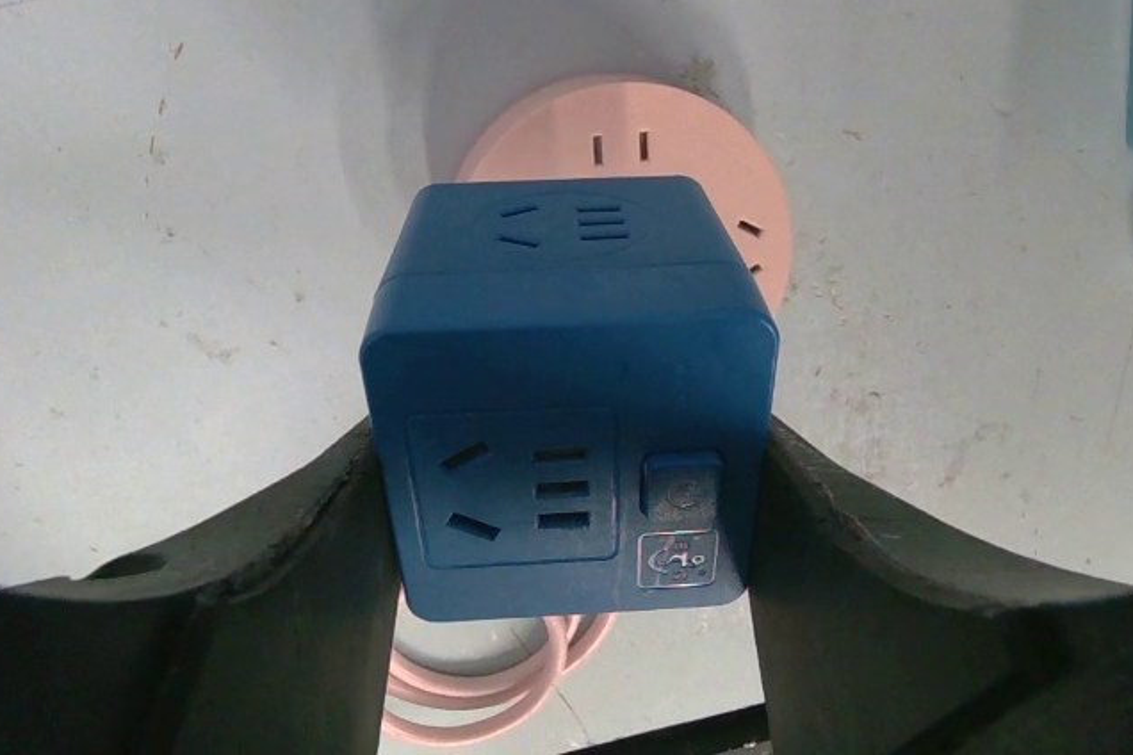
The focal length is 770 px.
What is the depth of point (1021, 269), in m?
0.280
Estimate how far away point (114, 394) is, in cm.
23.1
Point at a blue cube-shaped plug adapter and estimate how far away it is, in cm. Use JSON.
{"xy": [570, 381], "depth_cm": 10.7}
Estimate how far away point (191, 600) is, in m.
0.063
